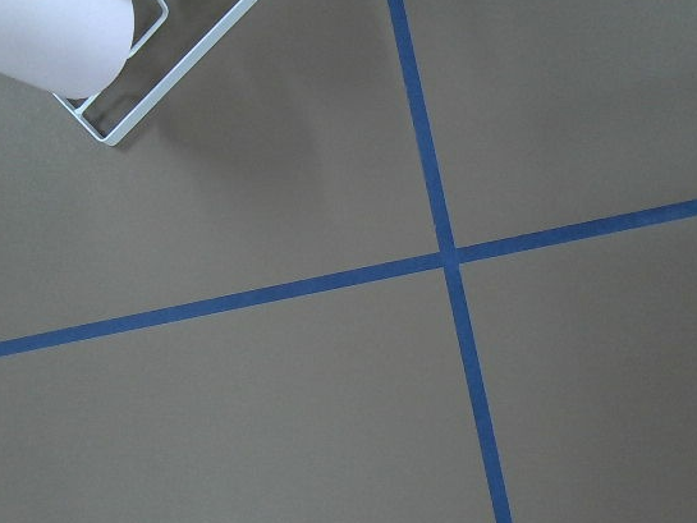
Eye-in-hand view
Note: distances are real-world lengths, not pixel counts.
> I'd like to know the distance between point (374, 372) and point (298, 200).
12.0 centimeters
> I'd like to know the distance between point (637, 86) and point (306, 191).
21.1 centimeters
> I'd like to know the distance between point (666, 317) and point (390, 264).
16.8 centimeters
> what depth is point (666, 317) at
35.9 centimeters
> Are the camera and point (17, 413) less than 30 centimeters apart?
no
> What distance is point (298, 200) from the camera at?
38.1 centimeters
